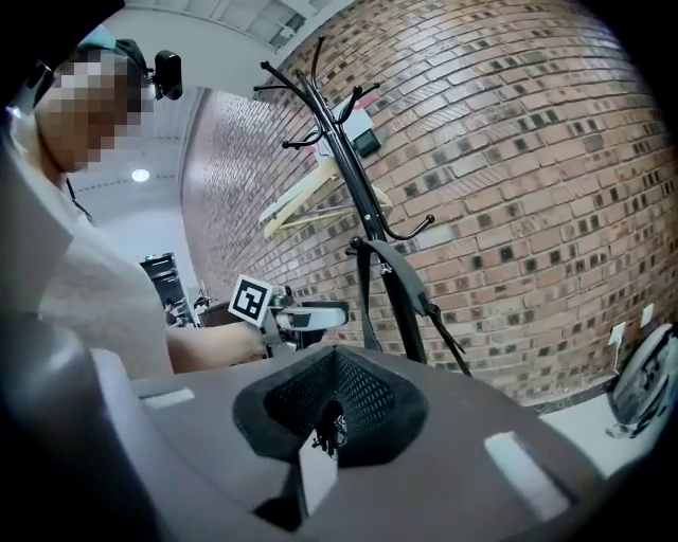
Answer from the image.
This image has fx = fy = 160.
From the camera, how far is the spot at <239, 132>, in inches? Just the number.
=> 39.6
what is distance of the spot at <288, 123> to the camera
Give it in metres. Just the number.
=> 0.702
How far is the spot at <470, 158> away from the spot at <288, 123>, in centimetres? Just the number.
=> 92.0
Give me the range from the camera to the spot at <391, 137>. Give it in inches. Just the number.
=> 18.4
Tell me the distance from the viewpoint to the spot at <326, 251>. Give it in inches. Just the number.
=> 30.5
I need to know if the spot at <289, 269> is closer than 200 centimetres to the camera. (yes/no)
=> Yes
